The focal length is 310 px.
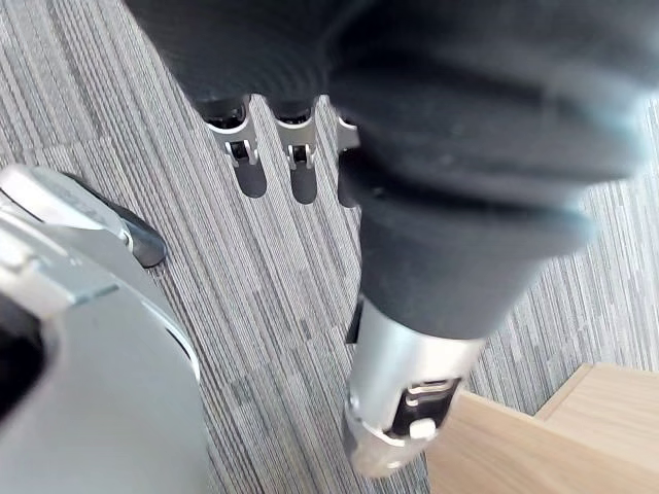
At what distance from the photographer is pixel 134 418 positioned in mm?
115

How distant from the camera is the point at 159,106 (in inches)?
20.57

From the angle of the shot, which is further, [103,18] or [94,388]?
[103,18]

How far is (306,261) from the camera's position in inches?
25.63

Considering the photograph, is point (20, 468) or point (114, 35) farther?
point (114, 35)

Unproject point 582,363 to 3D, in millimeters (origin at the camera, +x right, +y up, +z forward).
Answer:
(942, -417, 1206)

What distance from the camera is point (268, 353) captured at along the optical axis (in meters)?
0.609

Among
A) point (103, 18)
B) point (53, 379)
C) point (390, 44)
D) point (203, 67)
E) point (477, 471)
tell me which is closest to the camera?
point (390, 44)

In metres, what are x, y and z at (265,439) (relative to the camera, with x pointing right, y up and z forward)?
(-0.142, -0.356, 0.603)

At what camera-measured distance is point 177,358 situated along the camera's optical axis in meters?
0.168

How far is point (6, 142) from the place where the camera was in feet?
1.410

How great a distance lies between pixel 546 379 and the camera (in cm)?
108.2

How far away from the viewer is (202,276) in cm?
55.3

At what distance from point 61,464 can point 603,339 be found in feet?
5.655

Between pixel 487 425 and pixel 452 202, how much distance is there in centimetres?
64.7

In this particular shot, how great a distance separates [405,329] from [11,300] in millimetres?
149

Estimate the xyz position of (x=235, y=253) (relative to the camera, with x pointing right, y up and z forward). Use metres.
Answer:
(-0.193, 0.004, 0.581)

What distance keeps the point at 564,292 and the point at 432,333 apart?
136.8 cm

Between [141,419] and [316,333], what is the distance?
0.553 meters

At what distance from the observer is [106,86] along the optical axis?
488 millimetres

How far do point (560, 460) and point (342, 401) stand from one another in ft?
1.293

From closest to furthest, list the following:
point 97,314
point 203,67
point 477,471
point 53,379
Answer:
point 203,67 → point 53,379 → point 97,314 → point 477,471

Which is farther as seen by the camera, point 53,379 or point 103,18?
point 103,18
